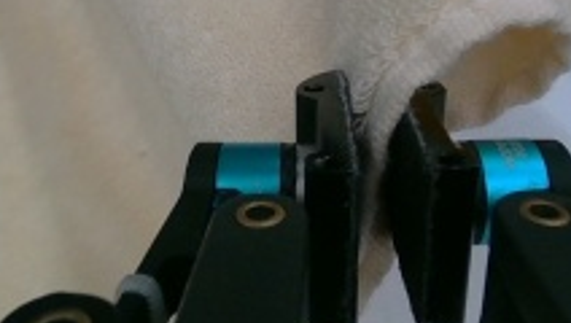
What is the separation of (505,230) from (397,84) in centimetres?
4.0

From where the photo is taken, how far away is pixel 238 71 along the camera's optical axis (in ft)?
0.575

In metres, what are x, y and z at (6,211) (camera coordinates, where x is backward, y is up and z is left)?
(-0.263, -0.021, 0.122)

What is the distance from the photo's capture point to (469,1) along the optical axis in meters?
0.098

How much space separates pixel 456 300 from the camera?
0.276 ft

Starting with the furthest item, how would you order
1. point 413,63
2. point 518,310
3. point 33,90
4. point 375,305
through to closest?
point 33,90 > point 375,305 > point 413,63 > point 518,310

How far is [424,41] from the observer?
0.327 ft

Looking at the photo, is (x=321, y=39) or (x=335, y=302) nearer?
(x=335, y=302)

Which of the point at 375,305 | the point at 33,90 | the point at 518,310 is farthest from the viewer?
the point at 33,90

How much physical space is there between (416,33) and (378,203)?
30 mm

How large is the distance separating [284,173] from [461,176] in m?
0.025

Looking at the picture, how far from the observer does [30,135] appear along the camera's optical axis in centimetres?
28.4

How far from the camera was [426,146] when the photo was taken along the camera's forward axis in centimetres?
8.3

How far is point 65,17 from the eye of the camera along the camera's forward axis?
32.1cm

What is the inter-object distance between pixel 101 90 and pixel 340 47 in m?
0.186

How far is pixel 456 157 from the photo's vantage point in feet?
0.262

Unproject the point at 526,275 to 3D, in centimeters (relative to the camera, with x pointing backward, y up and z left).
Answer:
(-6.3, -1.2, -2.6)

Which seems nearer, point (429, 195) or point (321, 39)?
point (429, 195)

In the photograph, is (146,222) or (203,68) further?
(146,222)

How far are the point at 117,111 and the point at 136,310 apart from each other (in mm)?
226

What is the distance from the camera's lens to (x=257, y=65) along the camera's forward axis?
173 mm

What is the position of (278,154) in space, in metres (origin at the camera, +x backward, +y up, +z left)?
(-0.088, 0.001, 0.001)

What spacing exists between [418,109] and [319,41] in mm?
67
